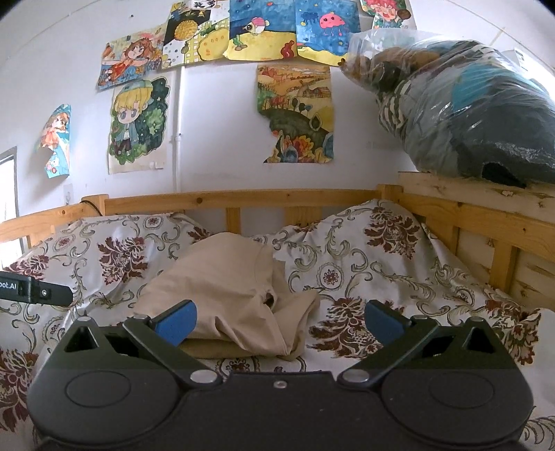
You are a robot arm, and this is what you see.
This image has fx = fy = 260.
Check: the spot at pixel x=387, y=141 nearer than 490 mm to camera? Nope.
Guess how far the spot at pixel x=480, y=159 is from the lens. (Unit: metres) The distance between the lens and the spot at pixel x=480, y=159 is 0.37 m.
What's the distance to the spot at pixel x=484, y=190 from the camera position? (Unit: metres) Relative to the camera, the spot at pixel x=484, y=190 sits at a depth of 0.42 m.
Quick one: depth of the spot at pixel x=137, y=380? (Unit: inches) The distance between the lens and the spot at pixel x=137, y=380 is 2 in.
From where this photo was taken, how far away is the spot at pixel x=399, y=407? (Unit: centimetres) Measured from the camera, the spot at pixel x=399, y=407 is 4 cm away.
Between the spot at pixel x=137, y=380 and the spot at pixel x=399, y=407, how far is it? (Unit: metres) The direct distance between the spot at pixel x=399, y=407 and the spot at pixel x=137, y=380 works out to 0.06 m.
